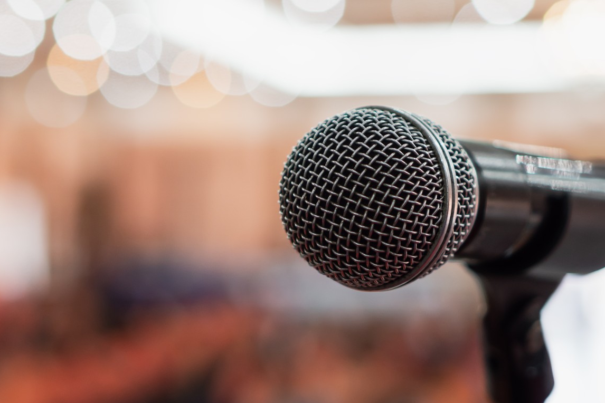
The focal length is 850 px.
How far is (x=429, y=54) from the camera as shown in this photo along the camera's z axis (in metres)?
10.3

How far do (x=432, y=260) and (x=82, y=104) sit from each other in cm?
1424

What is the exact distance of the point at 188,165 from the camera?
16.0 m

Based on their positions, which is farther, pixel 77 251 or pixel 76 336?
pixel 77 251

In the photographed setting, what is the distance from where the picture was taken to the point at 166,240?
52.8 ft

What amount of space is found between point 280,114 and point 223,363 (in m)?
10.0

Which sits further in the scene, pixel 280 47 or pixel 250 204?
pixel 250 204

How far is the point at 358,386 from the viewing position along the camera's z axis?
5016 mm

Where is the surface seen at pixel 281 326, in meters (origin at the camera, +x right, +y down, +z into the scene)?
(-0.20, 1.19, 8.19)

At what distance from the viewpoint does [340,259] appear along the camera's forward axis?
65 centimetres

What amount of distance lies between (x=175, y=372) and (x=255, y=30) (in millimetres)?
3829

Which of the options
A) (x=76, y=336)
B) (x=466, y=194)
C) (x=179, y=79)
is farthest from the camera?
(x=179, y=79)

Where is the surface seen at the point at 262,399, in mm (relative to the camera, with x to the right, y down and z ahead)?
(-207, 1015, 4405)

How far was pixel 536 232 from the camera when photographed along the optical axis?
0.79m

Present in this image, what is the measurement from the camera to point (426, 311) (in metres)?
8.38

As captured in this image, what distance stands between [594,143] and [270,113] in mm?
5502

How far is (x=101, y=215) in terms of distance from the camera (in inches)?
580

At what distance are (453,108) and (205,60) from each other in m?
6.78

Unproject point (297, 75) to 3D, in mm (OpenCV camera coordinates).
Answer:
(-68, -1669, 11274)

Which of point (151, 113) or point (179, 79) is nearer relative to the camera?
point (179, 79)

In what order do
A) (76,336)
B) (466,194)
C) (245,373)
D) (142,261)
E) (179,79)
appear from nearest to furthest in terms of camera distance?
1. (466,194)
2. (245,373)
3. (76,336)
4. (179,79)
5. (142,261)

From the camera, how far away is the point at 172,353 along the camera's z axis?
6681 millimetres

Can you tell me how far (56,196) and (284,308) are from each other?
6730 millimetres
